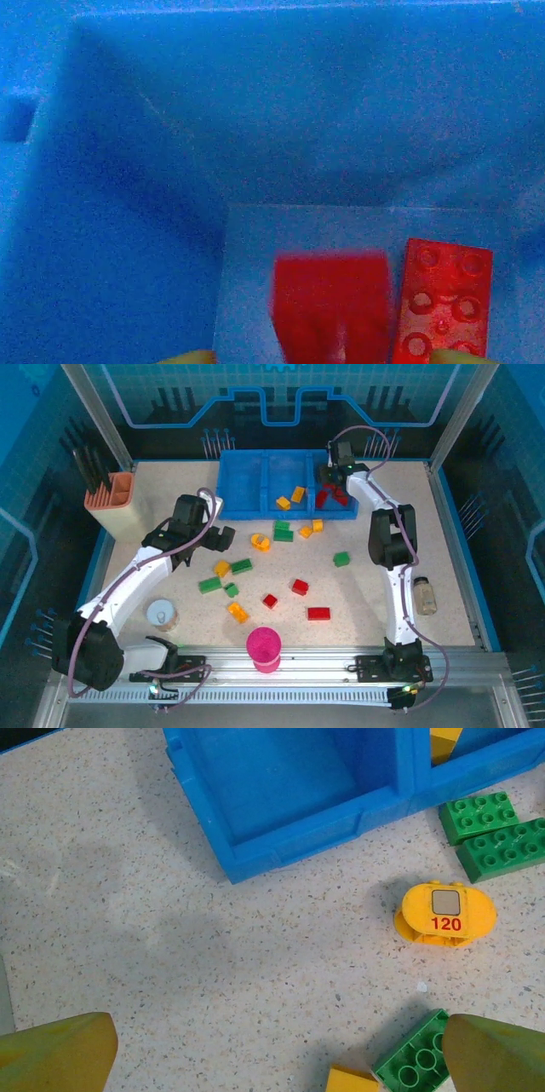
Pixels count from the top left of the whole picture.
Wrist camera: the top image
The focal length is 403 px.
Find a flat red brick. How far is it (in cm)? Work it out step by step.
Location: (443, 320)
Opposite edges: (398, 326), (485, 339)
Span in the image = sqrt((485 - 398)^2 + (339 - 326)^2) = 88 px
Physical span ≈ 3.1 cm
Depth = focal length * physical span / span in the image = 403 * 3.1 / 88 = 14.2 cm
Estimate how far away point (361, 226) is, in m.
0.176
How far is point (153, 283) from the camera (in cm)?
12.9
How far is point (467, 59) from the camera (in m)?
0.091
